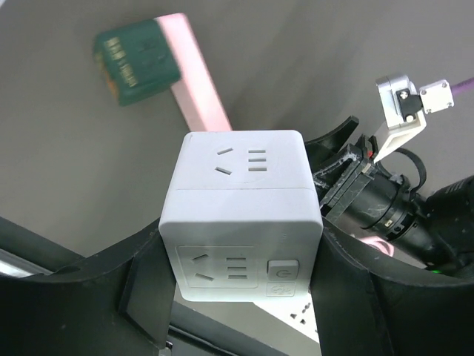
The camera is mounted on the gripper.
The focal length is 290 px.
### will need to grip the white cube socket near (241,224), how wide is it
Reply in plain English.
The real width of the white cube socket near (241,224) is roughly 5.8cm.

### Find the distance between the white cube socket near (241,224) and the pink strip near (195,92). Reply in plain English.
In the real scene, the white cube socket near (241,224) and the pink strip near (195,92) are separated by 20.4cm, point to point.

